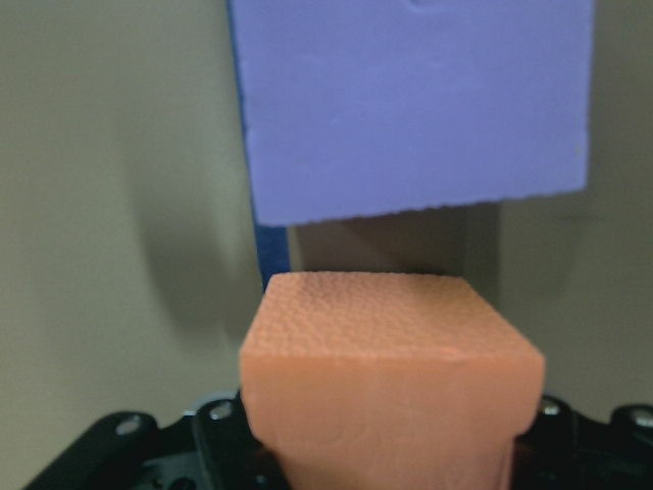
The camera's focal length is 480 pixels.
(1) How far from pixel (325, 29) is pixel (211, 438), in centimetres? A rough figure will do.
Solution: about 8 centimetres
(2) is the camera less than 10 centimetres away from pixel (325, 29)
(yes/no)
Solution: yes
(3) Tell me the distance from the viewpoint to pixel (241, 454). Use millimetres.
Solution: about 96 millimetres
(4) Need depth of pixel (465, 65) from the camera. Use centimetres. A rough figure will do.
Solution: about 8 centimetres
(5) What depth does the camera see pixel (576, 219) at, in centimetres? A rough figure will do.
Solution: about 15 centimetres
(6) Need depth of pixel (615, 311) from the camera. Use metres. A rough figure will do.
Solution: about 0.16 metres
